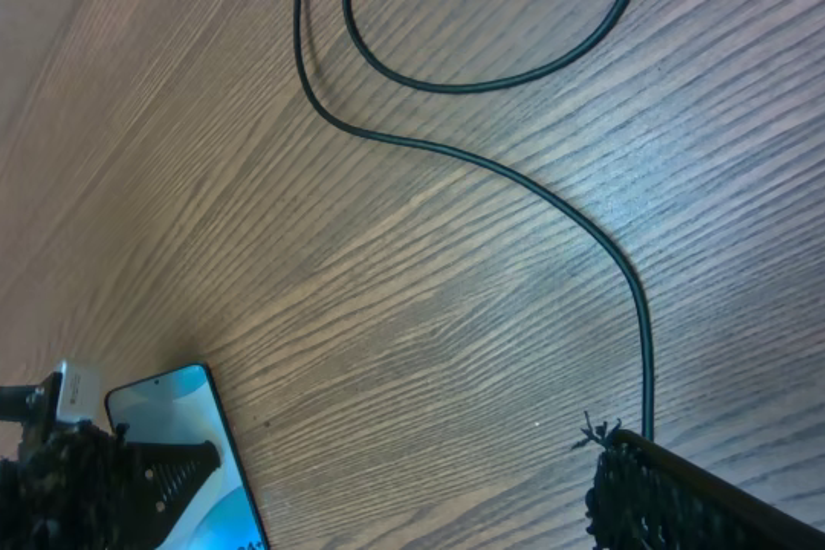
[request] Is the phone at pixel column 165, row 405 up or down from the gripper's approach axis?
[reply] Down.
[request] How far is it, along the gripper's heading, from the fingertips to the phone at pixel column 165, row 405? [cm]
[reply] About 23.8 cm.
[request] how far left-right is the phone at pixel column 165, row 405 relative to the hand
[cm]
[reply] Left 15.8 cm.
